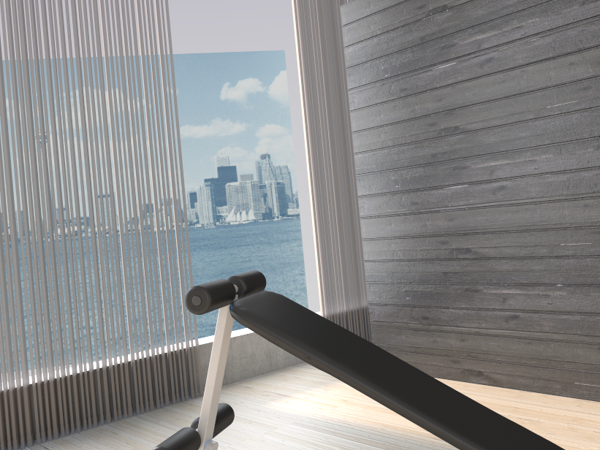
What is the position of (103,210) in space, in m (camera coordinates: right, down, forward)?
(-0.98, -0.07, 3.25)

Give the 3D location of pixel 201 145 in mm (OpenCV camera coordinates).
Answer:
(-4951, -3988, 32573)

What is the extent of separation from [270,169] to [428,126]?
30.0m

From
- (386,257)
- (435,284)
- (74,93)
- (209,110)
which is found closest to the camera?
(74,93)

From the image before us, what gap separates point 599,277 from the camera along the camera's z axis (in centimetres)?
275

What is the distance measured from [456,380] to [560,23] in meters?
1.81

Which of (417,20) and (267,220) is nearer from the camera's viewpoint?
(417,20)

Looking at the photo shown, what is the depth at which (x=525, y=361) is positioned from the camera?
10.0 feet

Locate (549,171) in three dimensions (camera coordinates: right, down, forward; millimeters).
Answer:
(1122, -242, 2887)

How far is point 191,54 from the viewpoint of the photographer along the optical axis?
32.5 metres

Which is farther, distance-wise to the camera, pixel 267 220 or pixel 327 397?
pixel 267 220

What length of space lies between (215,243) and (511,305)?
3003 centimetres

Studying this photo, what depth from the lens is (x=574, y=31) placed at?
2747 millimetres

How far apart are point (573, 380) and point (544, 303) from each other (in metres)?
0.35

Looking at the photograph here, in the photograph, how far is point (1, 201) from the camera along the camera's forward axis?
9.66ft

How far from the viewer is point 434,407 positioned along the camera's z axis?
1746mm

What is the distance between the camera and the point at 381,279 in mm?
3706

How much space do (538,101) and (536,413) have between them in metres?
1.37

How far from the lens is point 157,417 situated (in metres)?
3.24

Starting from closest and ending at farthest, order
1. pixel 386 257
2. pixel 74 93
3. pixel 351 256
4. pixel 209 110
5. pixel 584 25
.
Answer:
pixel 584 25, pixel 74 93, pixel 386 257, pixel 351 256, pixel 209 110

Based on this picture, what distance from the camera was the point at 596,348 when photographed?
279 centimetres

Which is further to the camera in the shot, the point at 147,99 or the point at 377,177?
the point at 377,177

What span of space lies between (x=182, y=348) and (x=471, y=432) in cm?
211
